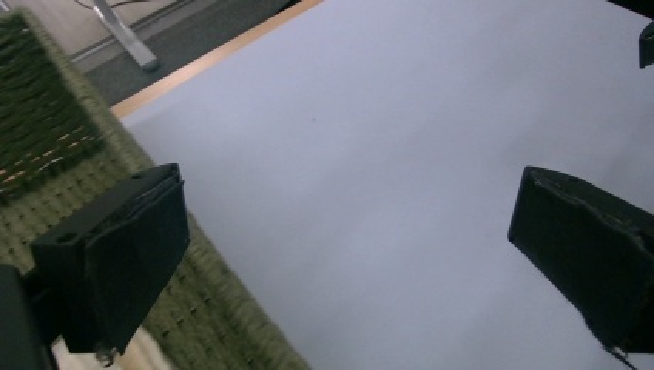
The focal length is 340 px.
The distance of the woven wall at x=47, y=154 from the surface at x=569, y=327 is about 16 inches.
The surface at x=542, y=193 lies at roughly 3 inches from the camera.
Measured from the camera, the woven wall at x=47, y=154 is 11 inches away.
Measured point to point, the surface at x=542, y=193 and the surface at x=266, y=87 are 11 inches apart.
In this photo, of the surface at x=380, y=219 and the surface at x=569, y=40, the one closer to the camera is the surface at x=380, y=219.
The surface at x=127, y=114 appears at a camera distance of 13 inches.
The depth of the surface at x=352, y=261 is 10 inches.
